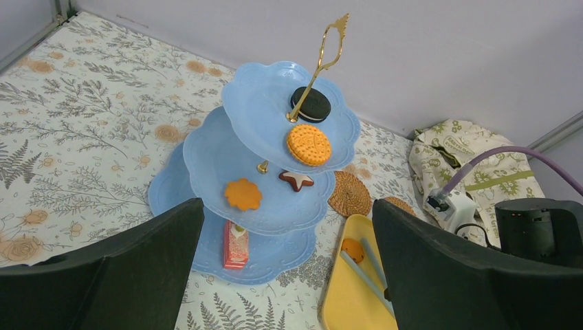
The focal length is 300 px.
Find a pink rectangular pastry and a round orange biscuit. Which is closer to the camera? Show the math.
Pink rectangular pastry: pixel (236, 247), depth ≈ 38.2 cm
Round orange biscuit: pixel (309, 144), depth ≈ 29.6 cm
Comparison: 29.6 < 38.2
Closer to the camera: round orange biscuit
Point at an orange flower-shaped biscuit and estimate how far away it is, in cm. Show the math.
Pixel: (243, 195)
Opposite edges: (226, 188), (259, 200)
Apparent span = √((259 - 226)² + (200 - 188)²) = 35 px
True span ≈ 4.1 cm
Depth = focal length × true span / apparent span = 300 × 4.1 / 35 = 35.1 cm
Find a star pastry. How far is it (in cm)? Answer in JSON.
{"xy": [306, 181], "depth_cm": 40.2}
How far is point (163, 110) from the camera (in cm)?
51.9
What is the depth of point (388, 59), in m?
0.656
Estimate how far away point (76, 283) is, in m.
0.062
